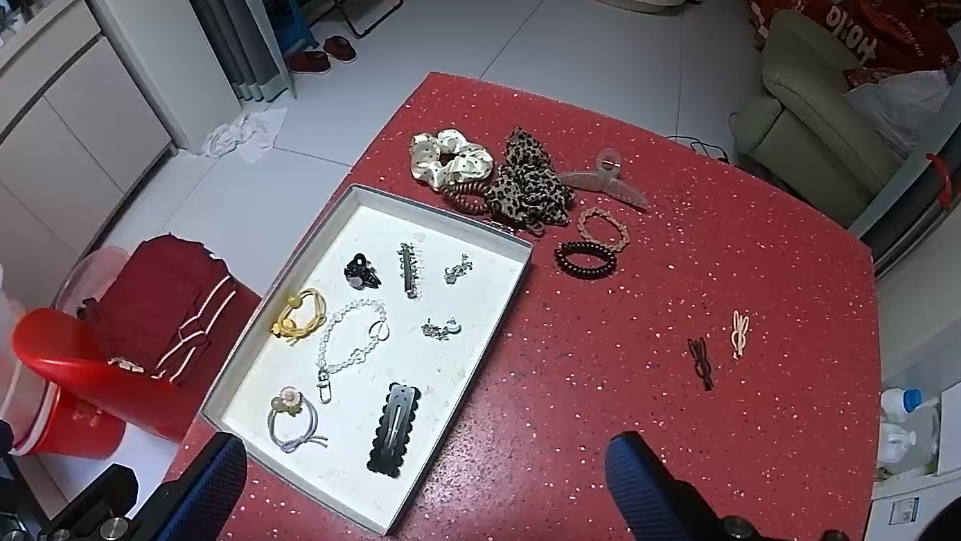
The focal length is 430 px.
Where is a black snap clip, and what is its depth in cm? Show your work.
Location: (394, 428)
Opposite edges: (381, 474), (407, 385)
Apparent span = sqrt((407 - 381)^2 + (474 - 385)^2) = 93 px
Real span ≈ 8.1 cm
Distance from the camera = focal length * real span / apparent span = 430 * 8.1 / 93 = 37.5 cm
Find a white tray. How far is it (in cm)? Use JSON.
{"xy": [366, 507], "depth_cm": 33.6}
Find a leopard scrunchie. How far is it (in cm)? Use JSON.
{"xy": [530, 182], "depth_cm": 42.0}
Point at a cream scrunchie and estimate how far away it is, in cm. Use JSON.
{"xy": [449, 155], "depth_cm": 47.9}
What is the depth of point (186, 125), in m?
1.31
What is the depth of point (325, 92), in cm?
147.1
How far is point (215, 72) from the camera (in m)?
1.28
